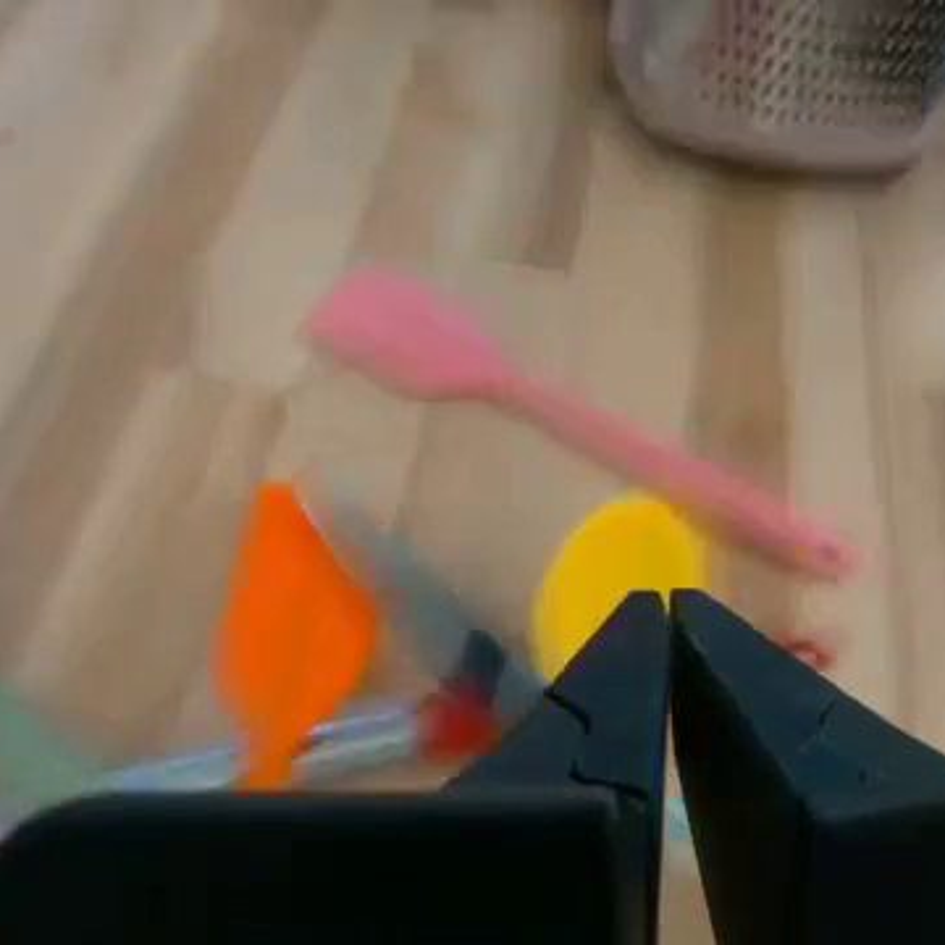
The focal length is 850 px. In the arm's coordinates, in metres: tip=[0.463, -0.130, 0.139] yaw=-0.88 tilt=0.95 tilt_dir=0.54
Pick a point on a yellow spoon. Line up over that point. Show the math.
Yellow spoon: pixel (626, 568)
Going straight down, the gripper lands at: (516, 848)
Offset right in the image ≈ 0.023 m
Offset up in the image ≈ 0.070 m
Image right, in the arm's axes = (cos(yaw), sin(yaw)) = (cos(-0.88), sin(-0.88)) = (0.637, -0.771)
Image up, in the arm's axes = (-sin(yaw), cos(yaw)) = (0.771, 0.637)
Move = offset right · image right + offset up · image up = 0.023 · (0.637, -0.771) + 0.070 · (0.771, 0.637) = (0.069, 0.027) m
Target = tip + move = (0.463, -0.130) + (0.069, 0.027) = (0.532, -0.103) m
Distance to move = √(0.069² + 0.027²) = 0.074 m
Lined up to begin with (within 0.02 m)? 0.074 ≥ 0.02, so no
